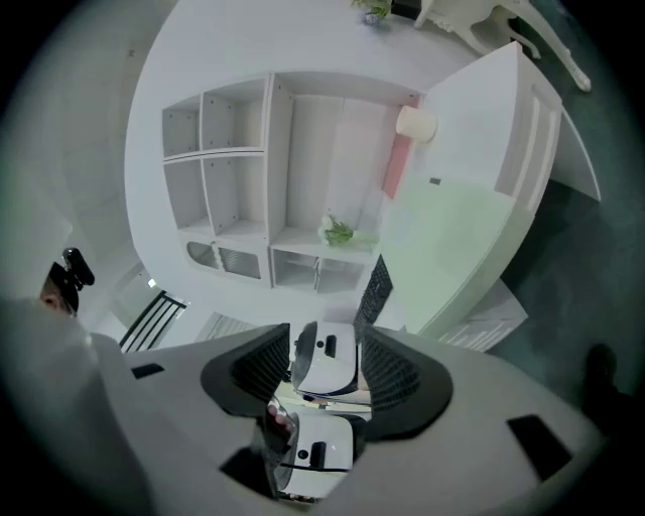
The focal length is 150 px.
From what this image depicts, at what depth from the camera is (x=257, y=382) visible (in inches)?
2.69

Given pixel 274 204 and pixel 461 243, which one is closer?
pixel 461 243

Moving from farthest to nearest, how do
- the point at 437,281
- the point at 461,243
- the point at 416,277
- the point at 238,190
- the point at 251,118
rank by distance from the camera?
1. the point at 238,190
2. the point at 251,118
3. the point at 416,277
4. the point at 437,281
5. the point at 461,243

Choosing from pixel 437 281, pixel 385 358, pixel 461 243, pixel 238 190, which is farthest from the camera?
pixel 238 190

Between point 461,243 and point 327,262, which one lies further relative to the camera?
point 327,262

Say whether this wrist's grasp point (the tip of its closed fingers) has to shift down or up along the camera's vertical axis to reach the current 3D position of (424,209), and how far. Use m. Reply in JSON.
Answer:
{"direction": "up", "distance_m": 0.135}

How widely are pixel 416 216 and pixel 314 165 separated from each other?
585 mm

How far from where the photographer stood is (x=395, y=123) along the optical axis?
20.25 inches

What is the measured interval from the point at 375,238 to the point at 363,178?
296mm

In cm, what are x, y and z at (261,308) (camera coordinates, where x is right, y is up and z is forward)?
(-61.6, -55.2, 140.8)

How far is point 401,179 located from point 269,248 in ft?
2.029

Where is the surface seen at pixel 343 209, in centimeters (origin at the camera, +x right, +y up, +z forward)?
(10.3, 23.3, 78.0)

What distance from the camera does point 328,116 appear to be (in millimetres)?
548

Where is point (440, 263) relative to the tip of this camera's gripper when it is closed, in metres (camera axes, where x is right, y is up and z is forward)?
(0.174, 0.039, 0.080)

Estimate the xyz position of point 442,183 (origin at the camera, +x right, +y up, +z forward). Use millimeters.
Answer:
(193, 113, 198)

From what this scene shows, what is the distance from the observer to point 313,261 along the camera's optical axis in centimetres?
97.7

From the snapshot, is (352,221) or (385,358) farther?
(352,221)

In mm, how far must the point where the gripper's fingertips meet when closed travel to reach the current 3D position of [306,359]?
984

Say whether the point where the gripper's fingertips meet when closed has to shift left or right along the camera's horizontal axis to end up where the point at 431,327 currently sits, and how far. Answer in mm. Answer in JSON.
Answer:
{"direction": "right", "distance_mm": 167}

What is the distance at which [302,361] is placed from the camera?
0.861m

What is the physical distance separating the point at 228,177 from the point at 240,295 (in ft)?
3.547

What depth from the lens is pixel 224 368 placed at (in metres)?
0.048

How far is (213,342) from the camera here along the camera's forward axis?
0.214ft

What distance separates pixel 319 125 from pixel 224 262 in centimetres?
86.2

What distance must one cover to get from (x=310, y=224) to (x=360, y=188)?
32.9 centimetres

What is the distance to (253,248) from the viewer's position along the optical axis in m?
0.685

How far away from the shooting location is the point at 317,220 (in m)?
0.836
